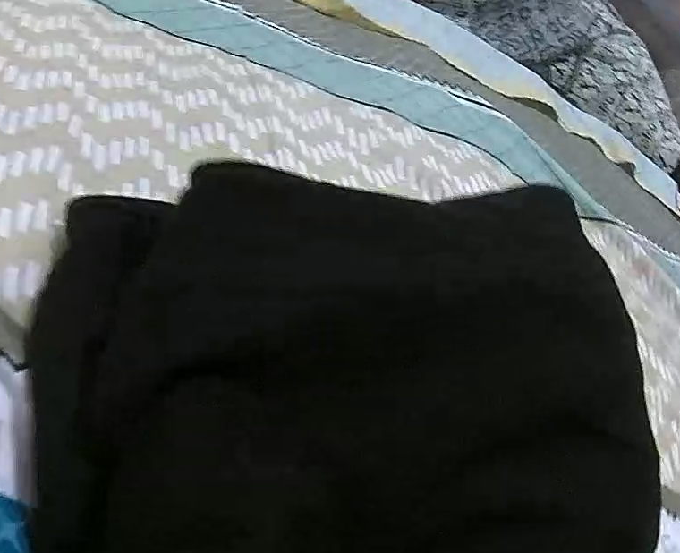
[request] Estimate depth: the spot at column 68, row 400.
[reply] 15.1 cm
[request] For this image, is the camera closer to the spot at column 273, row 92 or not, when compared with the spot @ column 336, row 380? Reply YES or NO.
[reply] NO
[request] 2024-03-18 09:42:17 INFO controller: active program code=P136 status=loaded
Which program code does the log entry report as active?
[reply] P136
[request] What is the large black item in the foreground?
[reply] A folded piece of dark fabric
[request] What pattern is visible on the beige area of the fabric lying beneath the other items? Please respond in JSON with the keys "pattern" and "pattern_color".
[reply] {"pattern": "zigzag rows of short dashes", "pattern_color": "white"}
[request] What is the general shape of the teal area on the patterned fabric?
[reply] A long, curving band
